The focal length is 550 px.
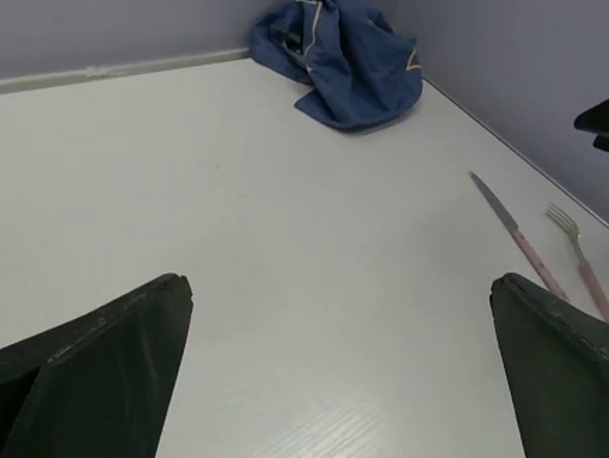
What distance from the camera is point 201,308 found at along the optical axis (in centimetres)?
49.2

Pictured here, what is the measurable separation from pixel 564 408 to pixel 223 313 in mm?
418

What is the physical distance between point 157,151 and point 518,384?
0.55m

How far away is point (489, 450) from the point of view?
468 mm

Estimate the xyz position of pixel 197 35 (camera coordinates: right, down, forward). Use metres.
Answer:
(-0.150, -0.272, 0.783)

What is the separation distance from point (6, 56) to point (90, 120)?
124 millimetres

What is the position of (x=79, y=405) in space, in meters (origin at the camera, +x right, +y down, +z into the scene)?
(-0.038, 0.030, 0.097)

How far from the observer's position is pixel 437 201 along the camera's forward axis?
0.69 m

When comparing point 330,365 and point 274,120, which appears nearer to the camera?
point 330,365

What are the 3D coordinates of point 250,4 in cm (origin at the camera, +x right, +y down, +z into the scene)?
(-7.8, -32.5, 80.0)

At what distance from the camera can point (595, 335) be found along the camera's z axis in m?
0.09

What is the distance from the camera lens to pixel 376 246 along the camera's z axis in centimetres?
60.5

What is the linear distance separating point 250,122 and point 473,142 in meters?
0.34

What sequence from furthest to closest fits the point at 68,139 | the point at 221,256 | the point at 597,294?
the point at 597,294, the point at 68,139, the point at 221,256

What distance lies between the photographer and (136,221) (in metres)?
0.54

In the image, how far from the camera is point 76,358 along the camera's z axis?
96 mm

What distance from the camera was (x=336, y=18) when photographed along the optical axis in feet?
2.57

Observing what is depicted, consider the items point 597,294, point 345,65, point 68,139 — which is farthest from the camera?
point 345,65

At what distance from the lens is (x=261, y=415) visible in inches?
17.35

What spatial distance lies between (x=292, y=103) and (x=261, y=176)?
0.17 meters

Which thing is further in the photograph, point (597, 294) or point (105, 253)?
point (597, 294)

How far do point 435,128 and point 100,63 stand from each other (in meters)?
0.47
